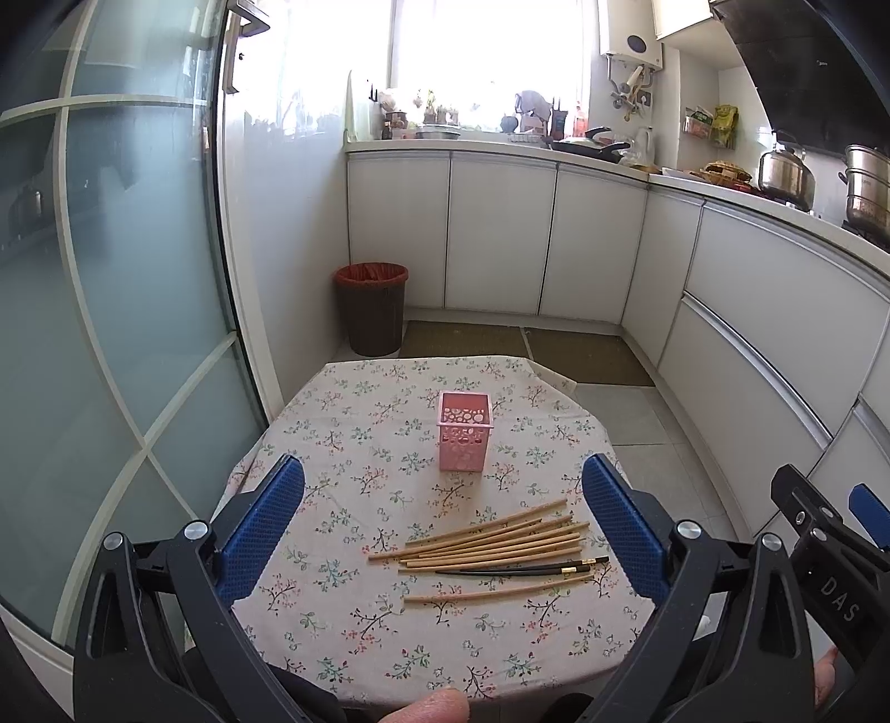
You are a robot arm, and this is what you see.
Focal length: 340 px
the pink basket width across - 6.8 cm.
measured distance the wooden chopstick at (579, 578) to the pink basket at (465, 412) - 30.2 cm.
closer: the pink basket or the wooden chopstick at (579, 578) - The wooden chopstick.
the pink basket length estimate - 12.0 cm.
